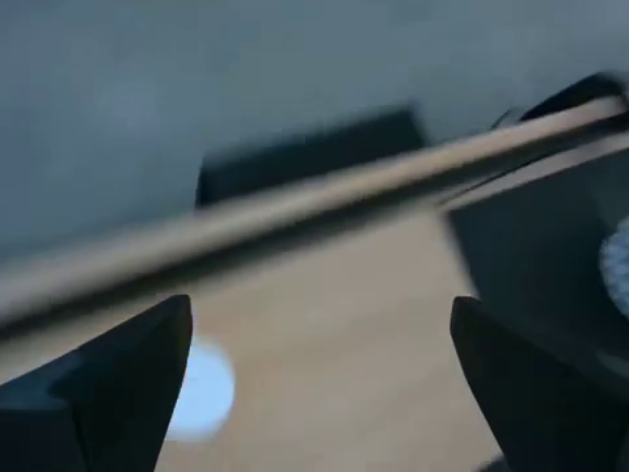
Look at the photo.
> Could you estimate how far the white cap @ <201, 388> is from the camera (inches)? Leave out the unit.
8
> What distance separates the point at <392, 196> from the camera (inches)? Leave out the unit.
15
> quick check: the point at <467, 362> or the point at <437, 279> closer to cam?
point at <467, 362>
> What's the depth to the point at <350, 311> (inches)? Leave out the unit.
13
